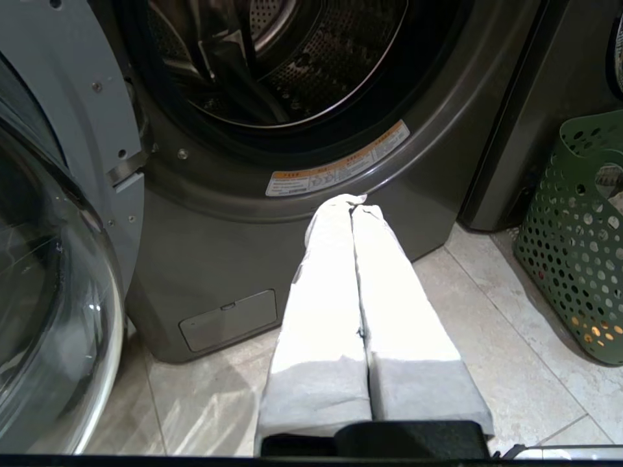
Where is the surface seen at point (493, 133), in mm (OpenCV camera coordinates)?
(356, -197, 835)

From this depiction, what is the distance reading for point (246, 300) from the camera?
2.369ft

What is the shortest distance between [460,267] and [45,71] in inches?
33.92

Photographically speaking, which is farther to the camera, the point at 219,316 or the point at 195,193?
the point at 219,316

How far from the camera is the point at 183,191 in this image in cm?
52.7

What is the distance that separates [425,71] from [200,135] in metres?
0.34

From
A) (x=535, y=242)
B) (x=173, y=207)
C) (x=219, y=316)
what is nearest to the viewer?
(x=173, y=207)

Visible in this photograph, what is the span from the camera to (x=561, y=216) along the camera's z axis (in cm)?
78.0

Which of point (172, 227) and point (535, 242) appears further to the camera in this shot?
point (535, 242)

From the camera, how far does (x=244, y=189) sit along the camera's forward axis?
0.59 meters

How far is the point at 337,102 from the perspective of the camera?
700mm

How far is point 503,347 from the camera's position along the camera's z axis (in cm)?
82.8

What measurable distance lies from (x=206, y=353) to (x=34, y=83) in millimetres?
605

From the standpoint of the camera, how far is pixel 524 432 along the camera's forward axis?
0.72 m

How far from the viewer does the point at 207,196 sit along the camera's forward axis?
1.823ft

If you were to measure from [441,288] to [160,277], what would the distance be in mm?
593

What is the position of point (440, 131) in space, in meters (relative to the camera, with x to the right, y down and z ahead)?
(0.205, -0.162, 0.679)

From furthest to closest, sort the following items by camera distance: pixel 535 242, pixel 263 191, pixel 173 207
pixel 535 242, pixel 263 191, pixel 173 207

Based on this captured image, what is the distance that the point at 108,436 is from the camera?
2.328ft

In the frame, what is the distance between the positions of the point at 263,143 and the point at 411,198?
0.970 feet

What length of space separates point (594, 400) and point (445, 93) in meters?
0.61

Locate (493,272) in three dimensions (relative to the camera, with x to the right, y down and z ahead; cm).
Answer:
(40.5, 8.6, 94.8)

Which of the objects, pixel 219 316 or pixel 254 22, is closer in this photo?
pixel 219 316
